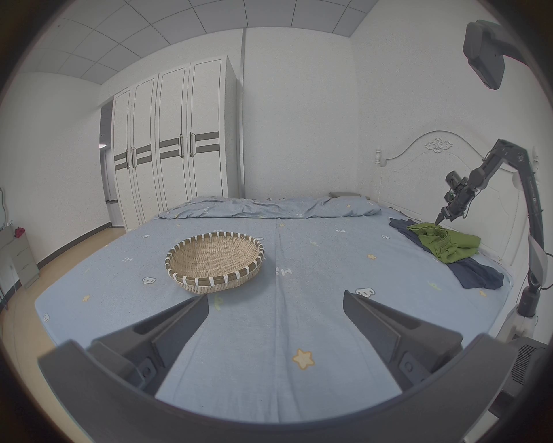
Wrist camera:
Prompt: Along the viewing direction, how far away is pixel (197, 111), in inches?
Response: 44.1 inches

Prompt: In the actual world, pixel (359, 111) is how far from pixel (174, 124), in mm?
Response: 2197 millimetres

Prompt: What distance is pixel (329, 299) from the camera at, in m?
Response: 0.318 metres

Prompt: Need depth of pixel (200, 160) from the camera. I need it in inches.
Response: 50.3 inches

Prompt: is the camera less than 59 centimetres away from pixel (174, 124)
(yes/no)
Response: no

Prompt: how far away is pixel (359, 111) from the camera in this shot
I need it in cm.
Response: 152.9 centimetres

